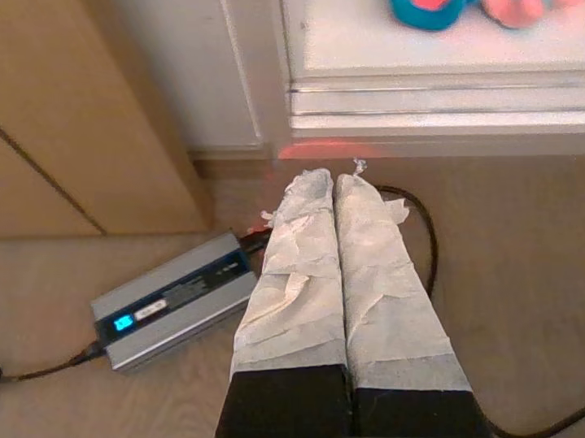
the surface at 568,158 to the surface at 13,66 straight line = 73 centimetres.
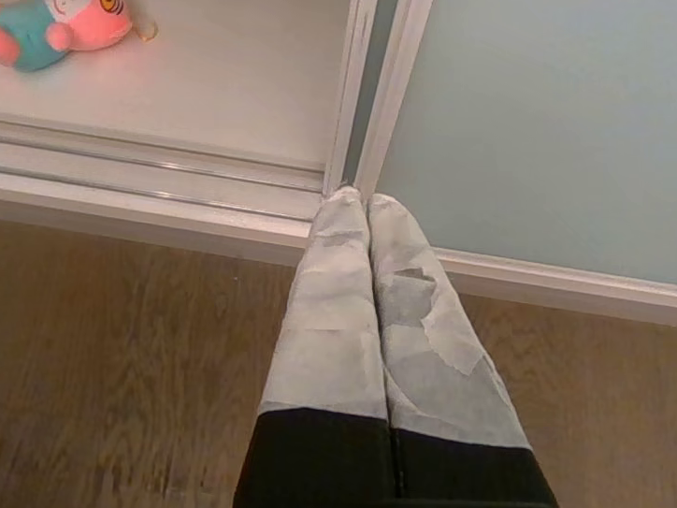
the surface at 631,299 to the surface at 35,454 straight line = 68 centimetres.
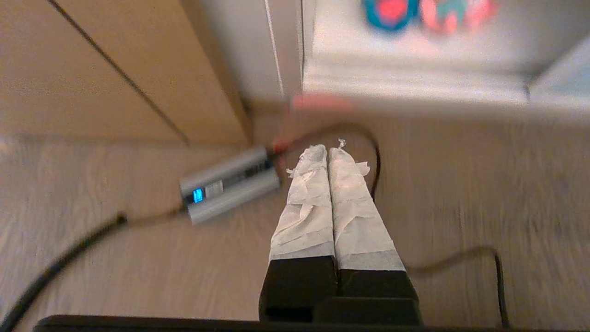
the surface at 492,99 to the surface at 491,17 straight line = 23 centimetres.
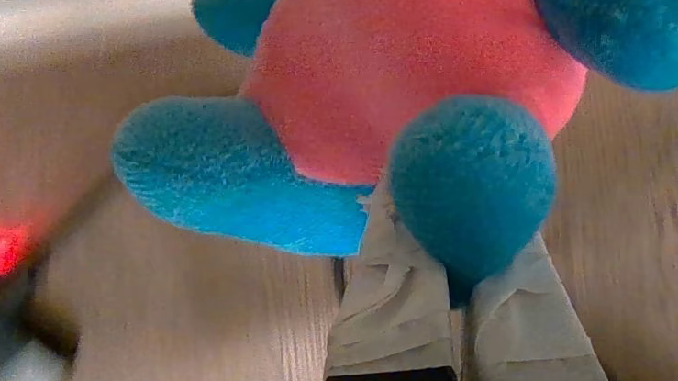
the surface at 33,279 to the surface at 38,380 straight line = 7 centimetres.
